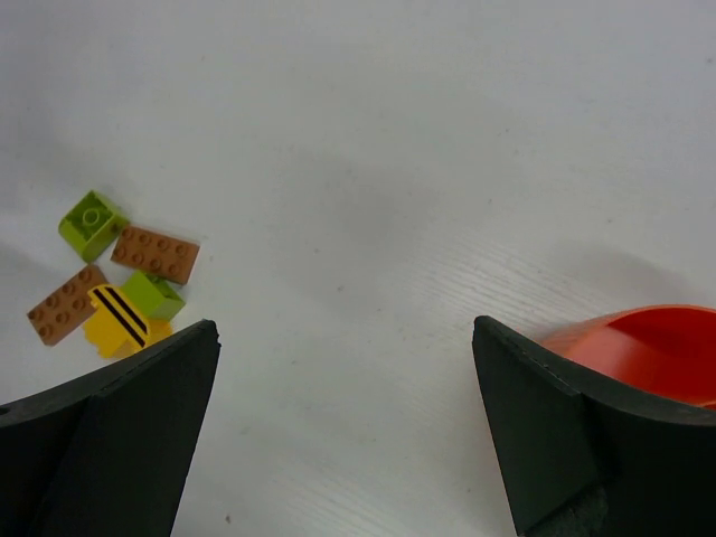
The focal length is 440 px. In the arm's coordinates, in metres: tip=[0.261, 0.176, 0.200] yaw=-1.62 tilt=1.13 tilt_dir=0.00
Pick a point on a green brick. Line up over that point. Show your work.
Green brick: pixel (93, 224)
Where the gripper would land: (376, 359)
Offset right in the picture ≈ -0.214 m
Offset up in the picture ≈ 0.102 m
Picture right, in the arm's axes = (cos(yaw), sin(yaw)) = (cos(-1.62), sin(-1.62)) = (-0.049, -0.999)
Picture up, in the arm's axes = (-sin(yaw), cos(yaw)) = (0.999, -0.049)
Move = offset right × picture right + offset up × picture up = -0.214 × (-0.049, -0.999) + 0.102 × (0.999, -0.049) = (0.112, 0.209) m
Goal = tip + move = (0.261, 0.176) + (0.112, 0.209) = (0.373, 0.385) m
Length of the move = √(0.112² + 0.209²) = 0.237 m
Lined up before moving (within 0.02 m)? 0.237 ≥ 0.02, so no
